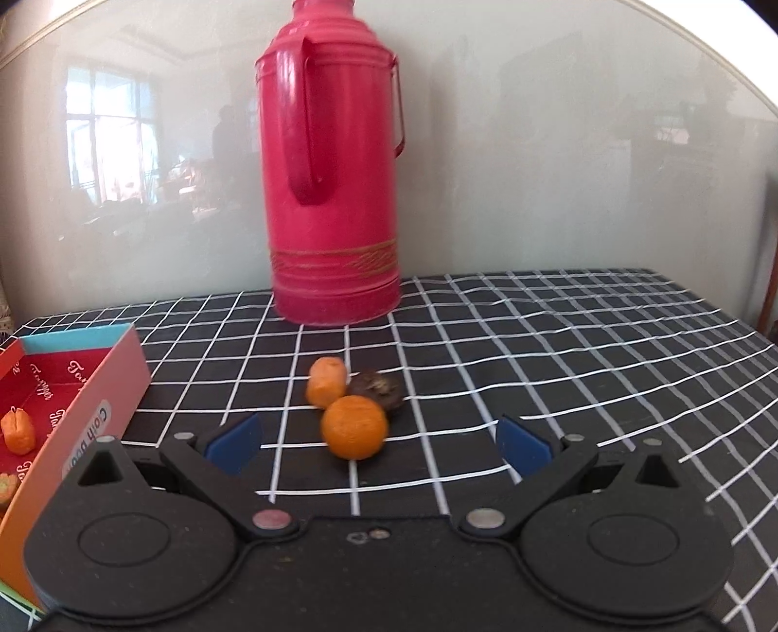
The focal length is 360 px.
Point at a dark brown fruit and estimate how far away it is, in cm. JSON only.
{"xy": [377, 388], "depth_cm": 23.0}
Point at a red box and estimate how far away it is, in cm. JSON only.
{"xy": [105, 384], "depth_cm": 19.4}
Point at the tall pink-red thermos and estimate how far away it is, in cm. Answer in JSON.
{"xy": [333, 166], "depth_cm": 29.5}
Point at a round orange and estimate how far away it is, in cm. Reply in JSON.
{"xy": [354, 427], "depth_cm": 19.0}
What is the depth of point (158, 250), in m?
0.44
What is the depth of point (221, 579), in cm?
3.9
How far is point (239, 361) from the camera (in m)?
0.30
